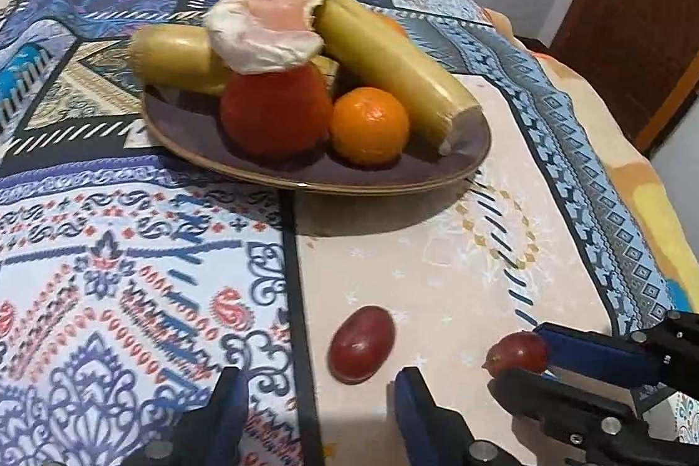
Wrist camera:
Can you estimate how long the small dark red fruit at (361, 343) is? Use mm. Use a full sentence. The true length of the small dark red fruit at (361, 343), not its pixel size, is 29 mm.
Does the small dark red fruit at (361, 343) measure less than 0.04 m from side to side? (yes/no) Yes
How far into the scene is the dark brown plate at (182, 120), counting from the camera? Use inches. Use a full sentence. In this image, the depth of the dark brown plate at (182, 120) is roughly 6.5 in.
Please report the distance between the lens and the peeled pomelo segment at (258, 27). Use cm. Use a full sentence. The camera sees the peeled pomelo segment at (258, 27) at a depth of 11.3 cm.
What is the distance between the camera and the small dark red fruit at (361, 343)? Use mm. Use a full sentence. In camera coordinates, the small dark red fruit at (361, 343) has a depth of 126 mm.
